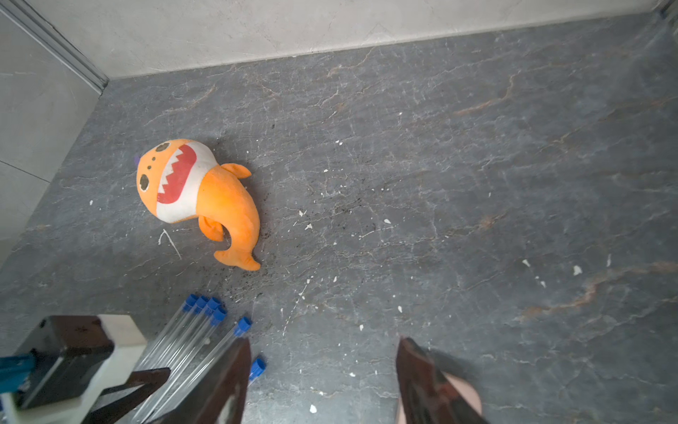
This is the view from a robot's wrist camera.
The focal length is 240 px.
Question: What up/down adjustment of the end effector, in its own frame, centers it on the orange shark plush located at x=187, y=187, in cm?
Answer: Down: 2.8 cm

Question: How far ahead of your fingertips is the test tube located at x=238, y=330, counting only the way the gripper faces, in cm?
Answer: 14.4 cm

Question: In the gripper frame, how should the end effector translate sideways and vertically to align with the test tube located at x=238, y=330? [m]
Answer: Left: 0.113 m, then down: 0.172 m

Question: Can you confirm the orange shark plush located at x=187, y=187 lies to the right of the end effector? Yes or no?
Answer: No

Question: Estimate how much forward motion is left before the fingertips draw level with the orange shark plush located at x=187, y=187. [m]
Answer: 0.237 m

